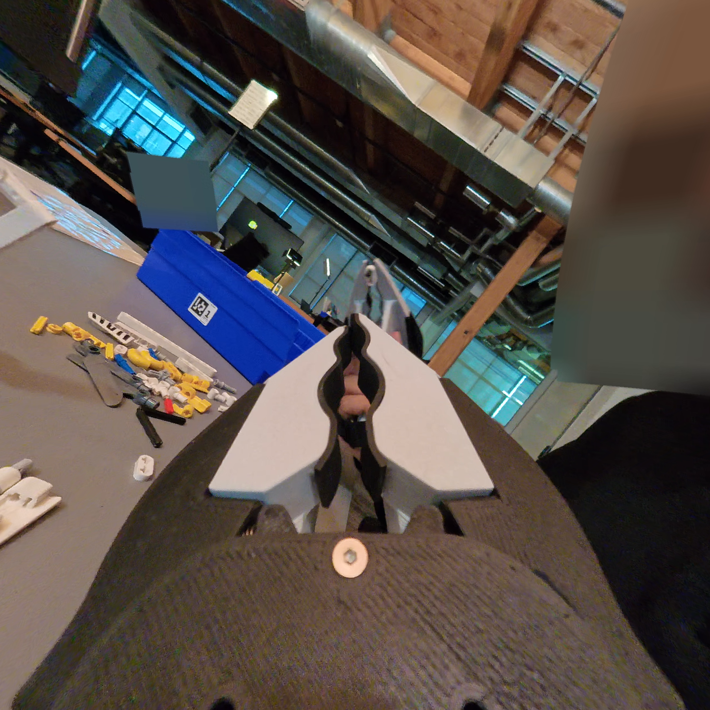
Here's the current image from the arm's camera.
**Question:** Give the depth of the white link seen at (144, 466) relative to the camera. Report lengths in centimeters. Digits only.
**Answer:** 16

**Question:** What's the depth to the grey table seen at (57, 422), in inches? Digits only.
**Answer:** 6

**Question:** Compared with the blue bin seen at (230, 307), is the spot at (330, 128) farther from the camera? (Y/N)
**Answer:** Y

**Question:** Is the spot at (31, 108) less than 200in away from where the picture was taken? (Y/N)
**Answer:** Y

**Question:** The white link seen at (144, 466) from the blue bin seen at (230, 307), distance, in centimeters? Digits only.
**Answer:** 27

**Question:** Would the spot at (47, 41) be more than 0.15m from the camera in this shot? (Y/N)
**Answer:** Y

